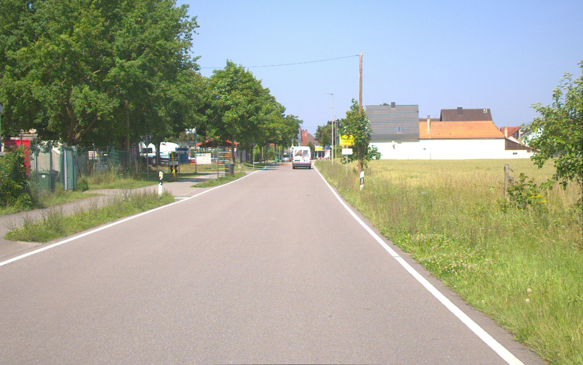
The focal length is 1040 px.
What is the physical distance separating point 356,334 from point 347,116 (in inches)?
2026

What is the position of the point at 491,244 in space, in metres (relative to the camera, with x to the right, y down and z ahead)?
(2.98, 0.97, 15.38)

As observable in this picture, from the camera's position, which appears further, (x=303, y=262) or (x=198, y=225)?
(x=198, y=225)

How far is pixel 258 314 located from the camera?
409 inches

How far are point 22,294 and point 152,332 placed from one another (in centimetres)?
292

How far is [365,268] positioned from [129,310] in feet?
16.3

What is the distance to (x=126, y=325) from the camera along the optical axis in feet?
31.7

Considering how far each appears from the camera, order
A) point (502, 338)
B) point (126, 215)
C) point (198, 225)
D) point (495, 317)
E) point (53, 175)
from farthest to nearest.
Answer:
point (53, 175)
point (126, 215)
point (198, 225)
point (495, 317)
point (502, 338)

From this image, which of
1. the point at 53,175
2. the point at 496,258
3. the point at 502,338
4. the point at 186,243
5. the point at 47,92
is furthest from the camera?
the point at 47,92

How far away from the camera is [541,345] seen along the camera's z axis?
331 inches

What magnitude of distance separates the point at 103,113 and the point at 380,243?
4478cm

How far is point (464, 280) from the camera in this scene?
41.2 ft

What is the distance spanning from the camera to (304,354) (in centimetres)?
812

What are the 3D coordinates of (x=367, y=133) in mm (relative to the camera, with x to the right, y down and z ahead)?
(4574, -2614, 60667)

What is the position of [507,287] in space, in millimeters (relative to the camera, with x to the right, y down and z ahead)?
(2282, 1129, 10894)

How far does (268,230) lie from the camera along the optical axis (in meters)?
21.8

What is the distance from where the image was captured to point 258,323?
9677 millimetres

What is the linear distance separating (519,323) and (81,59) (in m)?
49.9

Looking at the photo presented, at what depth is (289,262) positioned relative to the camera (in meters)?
15.4

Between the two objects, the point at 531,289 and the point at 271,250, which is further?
the point at 271,250

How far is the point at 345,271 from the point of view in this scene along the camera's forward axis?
14.2 metres

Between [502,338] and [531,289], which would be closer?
[502,338]

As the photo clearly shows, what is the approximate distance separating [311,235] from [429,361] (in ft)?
41.3
